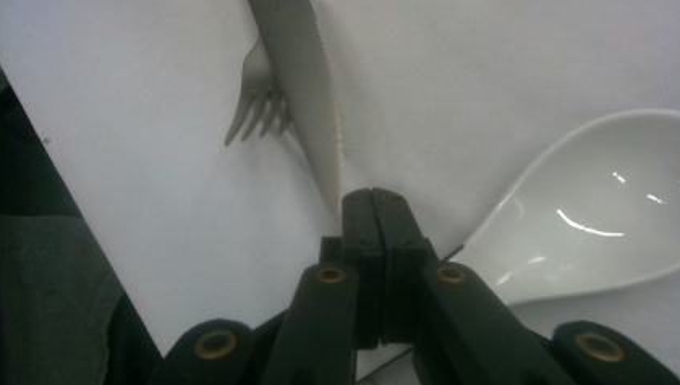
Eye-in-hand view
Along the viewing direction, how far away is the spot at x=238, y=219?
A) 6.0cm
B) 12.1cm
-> B) 12.1cm
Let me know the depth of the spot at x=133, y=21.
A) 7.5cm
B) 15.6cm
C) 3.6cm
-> B) 15.6cm
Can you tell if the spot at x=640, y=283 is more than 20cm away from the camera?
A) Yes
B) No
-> B) No
